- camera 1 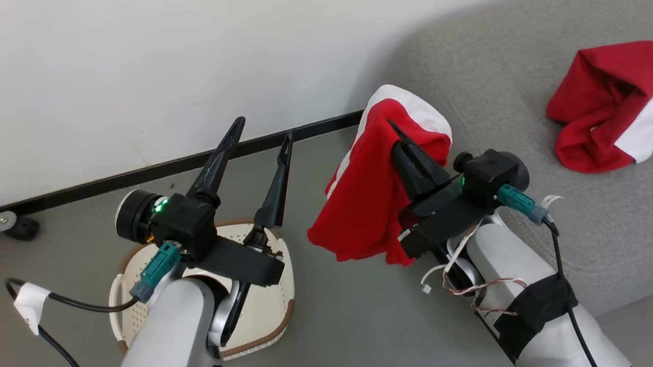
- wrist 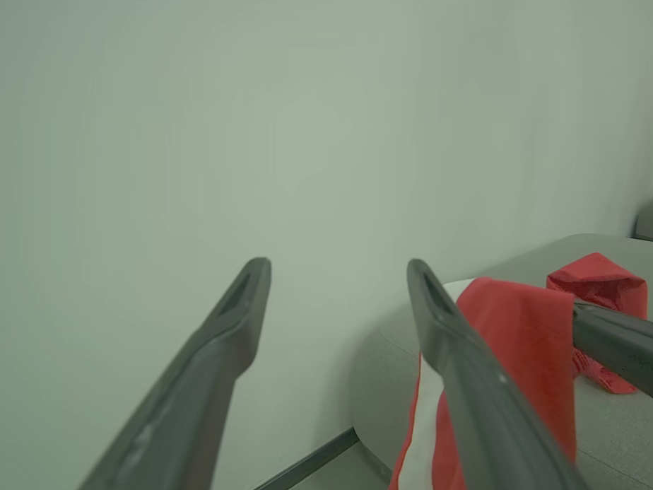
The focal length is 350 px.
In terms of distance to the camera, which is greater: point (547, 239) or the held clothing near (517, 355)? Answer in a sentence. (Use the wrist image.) Point (547, 239) is further.
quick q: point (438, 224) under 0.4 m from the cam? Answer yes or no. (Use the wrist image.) No.
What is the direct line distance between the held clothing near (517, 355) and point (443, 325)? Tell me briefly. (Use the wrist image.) approx 0.097 m
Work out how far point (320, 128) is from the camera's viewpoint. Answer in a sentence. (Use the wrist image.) It's 0.564 m away.
